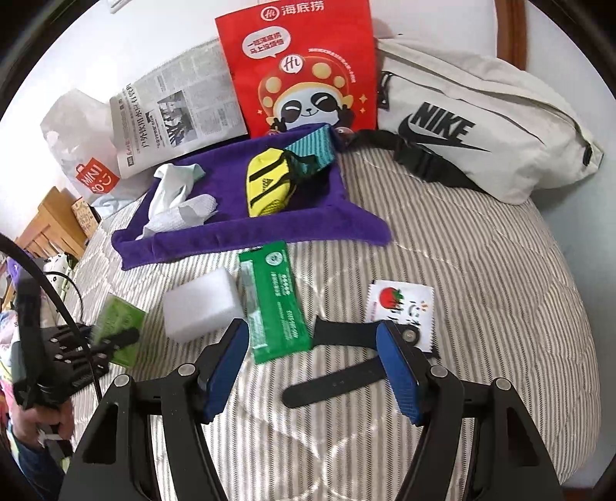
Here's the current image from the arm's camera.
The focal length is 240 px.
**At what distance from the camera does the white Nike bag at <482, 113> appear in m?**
About 0.201 m.

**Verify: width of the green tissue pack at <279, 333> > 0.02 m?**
Yes.

